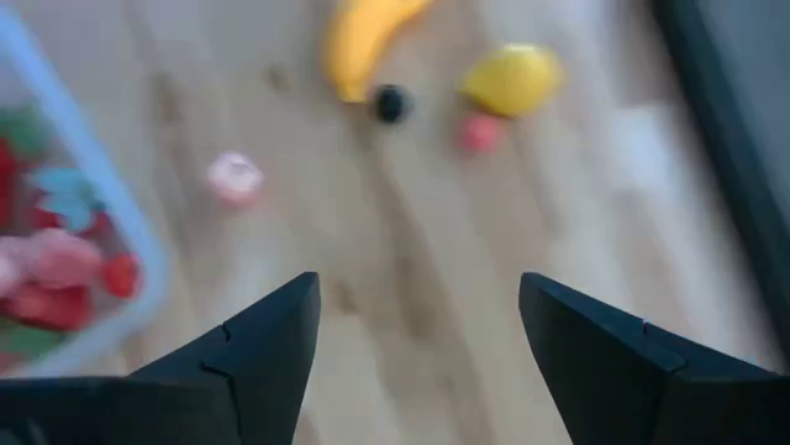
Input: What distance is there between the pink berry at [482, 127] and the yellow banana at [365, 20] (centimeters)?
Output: 9.3
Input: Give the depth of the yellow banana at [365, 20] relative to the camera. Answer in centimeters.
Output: 23.4
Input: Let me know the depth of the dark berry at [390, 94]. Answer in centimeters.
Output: 24.2
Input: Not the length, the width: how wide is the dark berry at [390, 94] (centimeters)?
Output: 2.0
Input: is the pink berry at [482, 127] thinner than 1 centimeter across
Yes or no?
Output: no
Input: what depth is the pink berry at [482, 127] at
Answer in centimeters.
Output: 24.7
